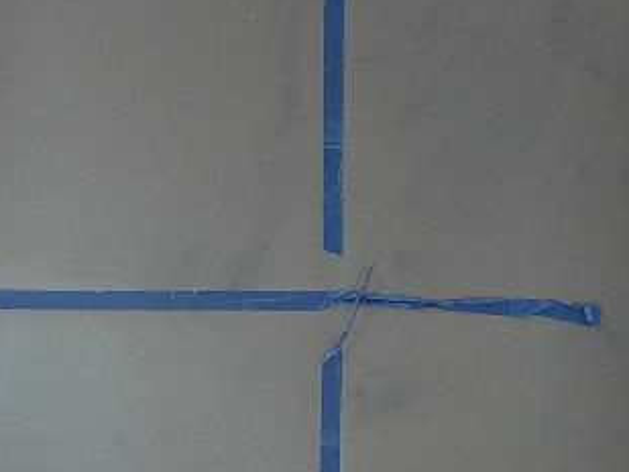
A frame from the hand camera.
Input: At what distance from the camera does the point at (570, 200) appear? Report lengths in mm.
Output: 477 mm.
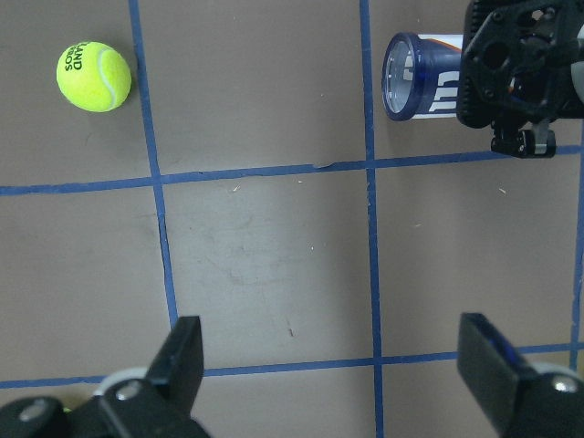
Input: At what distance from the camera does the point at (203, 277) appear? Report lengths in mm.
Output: 504 mm.
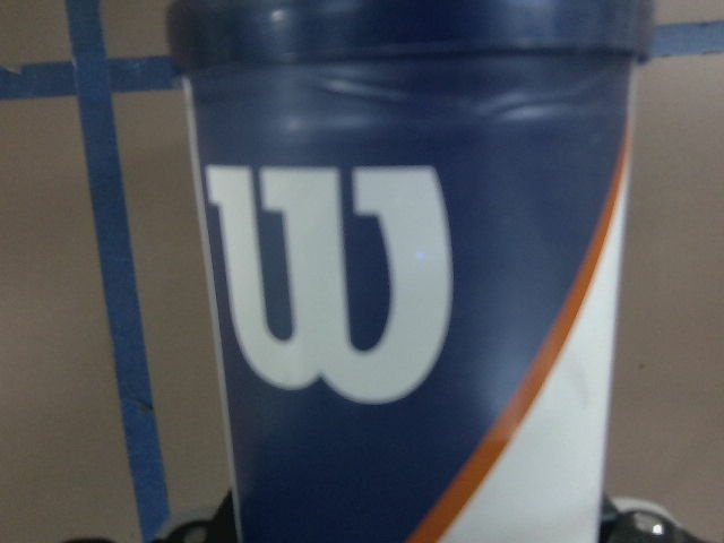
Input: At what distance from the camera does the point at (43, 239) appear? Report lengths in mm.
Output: 157 mm.
